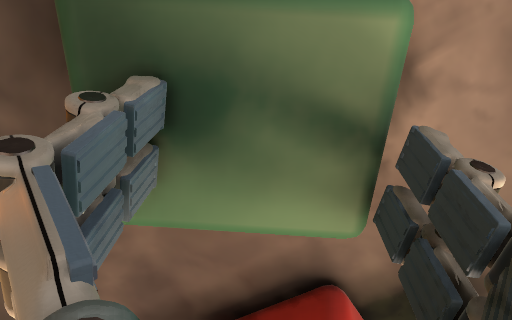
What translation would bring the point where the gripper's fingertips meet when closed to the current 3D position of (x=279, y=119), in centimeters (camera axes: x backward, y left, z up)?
(0.0, -0.2, 1.8)

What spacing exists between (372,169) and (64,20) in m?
0.130

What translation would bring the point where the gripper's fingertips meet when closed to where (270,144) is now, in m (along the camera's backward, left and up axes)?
(-0.005, 0.001, 0.009)

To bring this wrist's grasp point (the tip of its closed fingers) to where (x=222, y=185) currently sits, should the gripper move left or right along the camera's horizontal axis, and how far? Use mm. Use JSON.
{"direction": "left", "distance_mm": 22}

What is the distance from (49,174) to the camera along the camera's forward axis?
3.11 inches

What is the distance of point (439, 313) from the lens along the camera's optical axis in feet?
0.372

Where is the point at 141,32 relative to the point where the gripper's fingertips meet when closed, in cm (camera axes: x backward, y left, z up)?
(1.4, 4.8, 4.7)

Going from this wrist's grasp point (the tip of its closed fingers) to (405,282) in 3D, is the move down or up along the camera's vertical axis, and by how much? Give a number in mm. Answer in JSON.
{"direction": "down", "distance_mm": 41}

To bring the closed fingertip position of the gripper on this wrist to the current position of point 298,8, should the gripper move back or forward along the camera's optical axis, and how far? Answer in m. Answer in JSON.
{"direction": "back", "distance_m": 0.019}

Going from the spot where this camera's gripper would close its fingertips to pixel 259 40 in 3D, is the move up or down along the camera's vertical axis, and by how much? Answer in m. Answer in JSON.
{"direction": "up", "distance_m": 0.044}

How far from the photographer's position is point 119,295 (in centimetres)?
24.2

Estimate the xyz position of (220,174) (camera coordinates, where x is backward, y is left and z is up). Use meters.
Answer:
(-0.161, 0.015, -0.006)

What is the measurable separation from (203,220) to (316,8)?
0.101 metres

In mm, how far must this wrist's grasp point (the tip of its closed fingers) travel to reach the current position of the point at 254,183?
18

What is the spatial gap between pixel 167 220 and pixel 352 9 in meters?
0.116

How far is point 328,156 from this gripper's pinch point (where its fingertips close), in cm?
2.3

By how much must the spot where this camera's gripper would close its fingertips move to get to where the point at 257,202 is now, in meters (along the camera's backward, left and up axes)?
(-0.019, 0.007, -0.016)

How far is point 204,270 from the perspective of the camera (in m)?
0.229

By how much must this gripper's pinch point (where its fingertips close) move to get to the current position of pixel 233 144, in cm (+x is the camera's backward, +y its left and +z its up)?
(-0.6, 1.6, 0.9)

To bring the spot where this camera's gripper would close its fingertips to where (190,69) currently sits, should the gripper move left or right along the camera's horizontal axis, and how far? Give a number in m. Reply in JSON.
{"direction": "left", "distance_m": 0.031}
